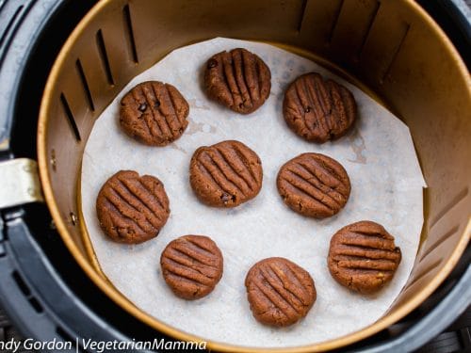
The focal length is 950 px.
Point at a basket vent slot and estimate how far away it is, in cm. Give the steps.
Position in the image: (396, 54)
Edge pixels: (381, 84), (410, 24)
Size in the image = sqrt((410 - 381)^2 + (84 - 24)^2) = 67 px
Real size ≈ 3.6 cm
Depth = focal length * real size / size in the image = 950 * 3.6 / 67 = 51.0 cm
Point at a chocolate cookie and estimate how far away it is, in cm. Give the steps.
Position in the image: (314, 185)
Edge pixels: (278, 174), (349, 195)
Size in the image = sqrt((349 - 278)^2 + (195 - 174)^2) = 74 px
Real size ≈ 4.0 cm
Depth = focal length * real size / size in the image = 950 * 4.0 / 74 = 51.4 cm
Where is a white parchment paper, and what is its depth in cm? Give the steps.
Position in the image: (259, 216)
Edge pixels: (84, 183), (420, 225)
Size in the image = sqrt((420 - 84)^2 + (225 - 183)^2) = 339 px
Real size ≈ 18.2 cm
Depth = focal length * real size / size in the image = 950 * 18.2 / 339 = 51.0 cm
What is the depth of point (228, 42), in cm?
54.0
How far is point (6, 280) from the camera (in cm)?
42.9
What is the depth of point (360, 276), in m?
0.495
